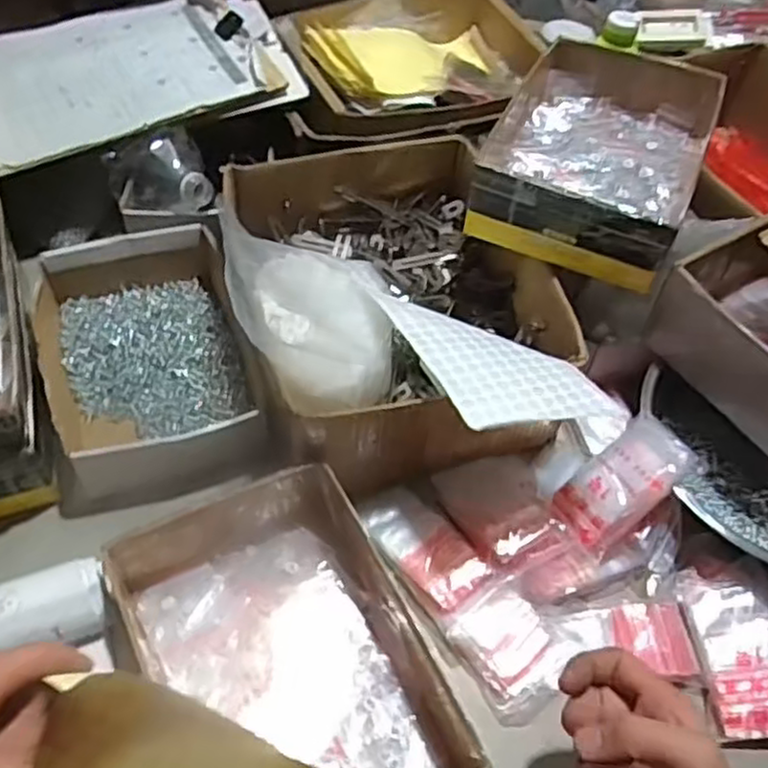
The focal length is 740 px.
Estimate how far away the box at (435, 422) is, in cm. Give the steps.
Endpoints: (371, 145), (435, 470)
Real size ≈ 30.3 cm
Size in the image = √((435 − 371)² + (470 − 145)²) = 331 px
Distance = focal length × real size / size in the image = 740 × 30.3 / 331 = 67.7 cm
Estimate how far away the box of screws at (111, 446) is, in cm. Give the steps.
Endpoints: (124, 235), (168, 499)
Real size ≈ 24.4 cm
Size in the image = √((168 − 124)² + (499 − 235)²) = 268 px
Distance = focal length × real size / size in the image = 740 × 24.4 / 268 = 67.4 cm
